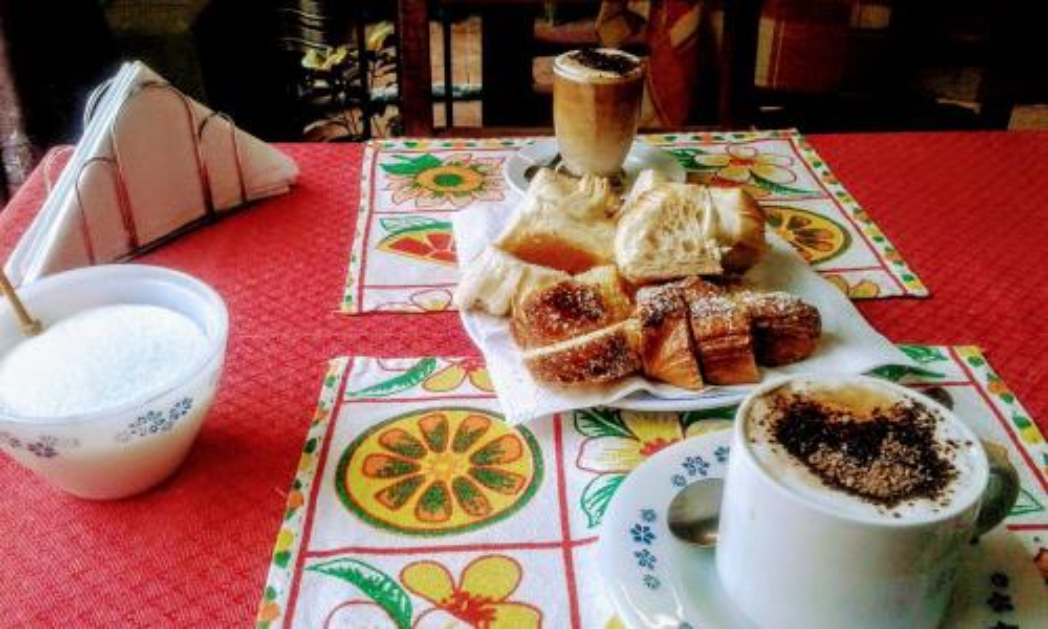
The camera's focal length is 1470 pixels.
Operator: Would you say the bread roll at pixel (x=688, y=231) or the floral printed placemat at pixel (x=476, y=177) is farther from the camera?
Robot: The floral printed placemat lies farther out.
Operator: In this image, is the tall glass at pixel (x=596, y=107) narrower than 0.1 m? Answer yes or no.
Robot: Yes.
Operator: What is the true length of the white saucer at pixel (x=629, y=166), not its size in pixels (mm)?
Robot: About 142 mm, I think.
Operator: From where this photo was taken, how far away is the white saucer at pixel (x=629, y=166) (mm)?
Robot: About 1192 mm from the camera.
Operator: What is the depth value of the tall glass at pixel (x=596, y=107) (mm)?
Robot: About 1121 mm from the camera.
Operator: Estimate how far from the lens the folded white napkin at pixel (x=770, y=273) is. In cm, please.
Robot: Roughly 100.9 cm.
